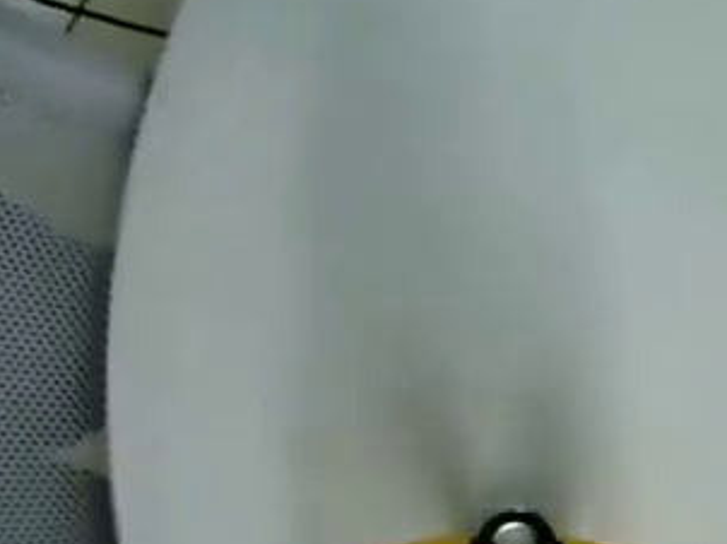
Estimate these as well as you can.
Question: Which sits in front relative to the camera, point column 420, row 126 or point column 578, row 290?
Answer: Point column 578, row 290

Question: How far away does point column 83, row 480 sit from the point where this was shot in cm?
Answer: 16.0 centimetres

Question: Where along the depth axis is point column 415, row 128, counting from the camera in cm?
Answer: 15.3 centimetres

